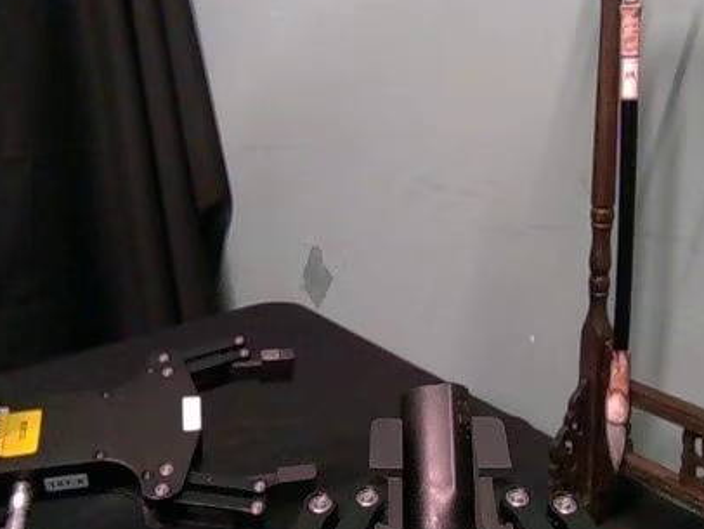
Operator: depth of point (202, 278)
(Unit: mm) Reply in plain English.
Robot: Point (202, 278) is at a depth of 996mm.
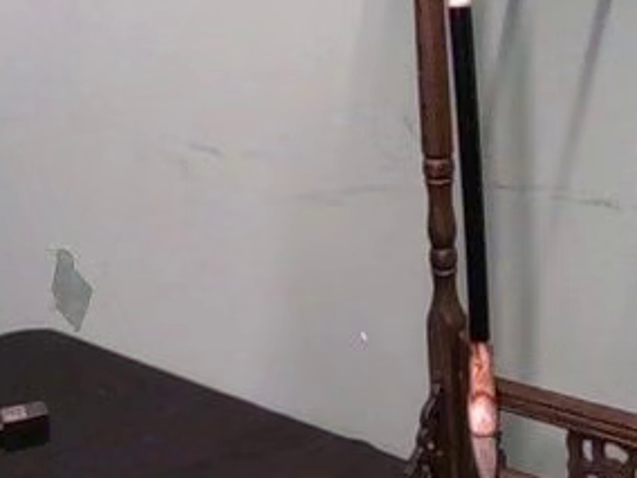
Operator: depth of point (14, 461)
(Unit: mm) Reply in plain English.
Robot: Point (14, 461) is at a depth of 582mm.
